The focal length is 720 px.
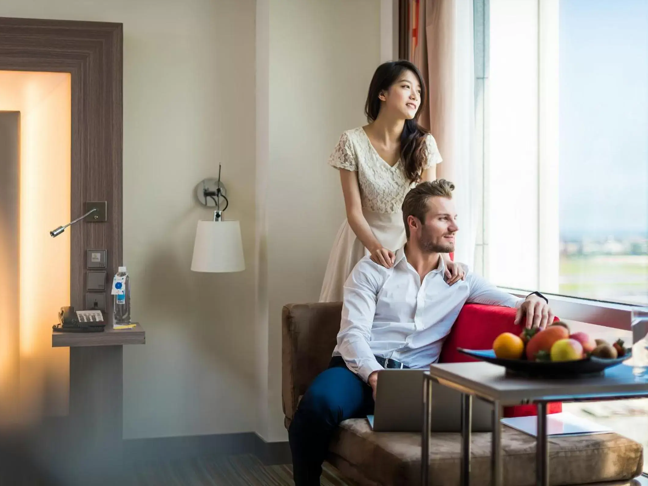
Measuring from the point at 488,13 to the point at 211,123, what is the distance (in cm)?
144

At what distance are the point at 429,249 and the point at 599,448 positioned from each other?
86 cm

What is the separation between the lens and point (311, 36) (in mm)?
3555

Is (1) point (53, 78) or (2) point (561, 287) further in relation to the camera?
(1) point (53, 78)

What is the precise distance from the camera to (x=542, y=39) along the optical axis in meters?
2.96

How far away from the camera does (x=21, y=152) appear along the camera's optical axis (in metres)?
3.49

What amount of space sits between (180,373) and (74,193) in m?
1.02

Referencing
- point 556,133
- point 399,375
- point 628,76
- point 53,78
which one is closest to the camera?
point 399,375

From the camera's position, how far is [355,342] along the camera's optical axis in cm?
238

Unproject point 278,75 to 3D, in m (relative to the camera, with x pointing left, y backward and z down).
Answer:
(0.22, -3.49, -0.81)

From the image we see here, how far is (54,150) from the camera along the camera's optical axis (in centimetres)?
352

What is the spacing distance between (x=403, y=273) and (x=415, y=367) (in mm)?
331

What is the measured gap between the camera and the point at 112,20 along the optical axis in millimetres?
3511

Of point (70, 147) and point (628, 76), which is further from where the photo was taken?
point (70, 147)

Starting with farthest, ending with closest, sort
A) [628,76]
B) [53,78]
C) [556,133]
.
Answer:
[53,78]
[556,133]
[628,76]

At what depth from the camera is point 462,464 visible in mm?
1723

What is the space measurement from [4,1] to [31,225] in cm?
105

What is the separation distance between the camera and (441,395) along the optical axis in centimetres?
202

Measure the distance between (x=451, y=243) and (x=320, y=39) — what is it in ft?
5.09

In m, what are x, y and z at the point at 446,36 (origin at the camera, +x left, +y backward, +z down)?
(-0.50, -2.92, -0.83)

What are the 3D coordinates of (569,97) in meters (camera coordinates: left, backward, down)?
(-0.93, -2.74, -0.55)

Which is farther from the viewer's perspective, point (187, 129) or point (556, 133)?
point (187, 129)

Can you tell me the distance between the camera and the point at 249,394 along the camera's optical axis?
3.72 m
